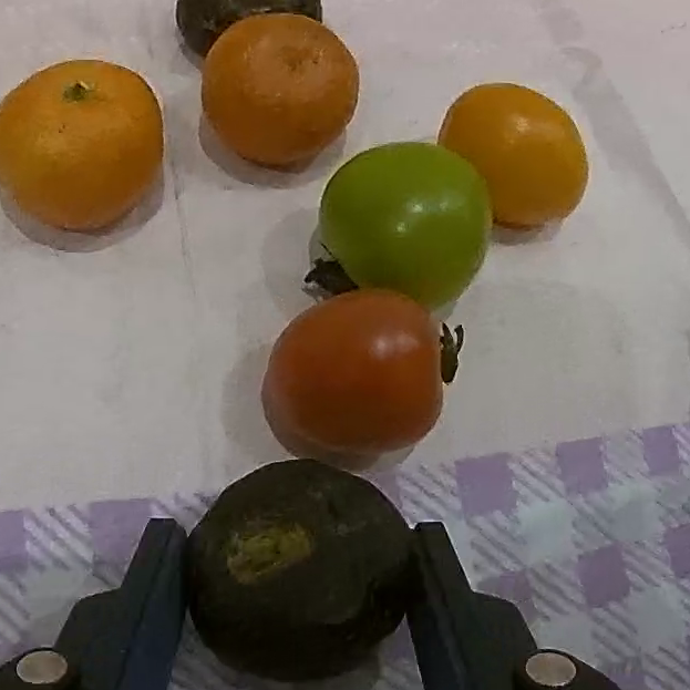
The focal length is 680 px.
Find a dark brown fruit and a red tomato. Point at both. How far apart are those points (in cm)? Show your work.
Dark brown fruit: pixel (298, 572), depth ≈ 10.5 cm
Red tomato: pixel (357, 378), depth ≈ 11.8 cm
Difference in the image plane ≈ 3.2 cm
Depth difference = 11.8 - 10.5 = 1.3 cm
Straight-line distance = sqrt(difference in the image plane^2 + depth difference^2) = sqrt(3.2^2 + 1.3^2) = 3.5 cm
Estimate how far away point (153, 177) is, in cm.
14.4
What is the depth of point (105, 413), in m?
0.134
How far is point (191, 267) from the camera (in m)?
0.151
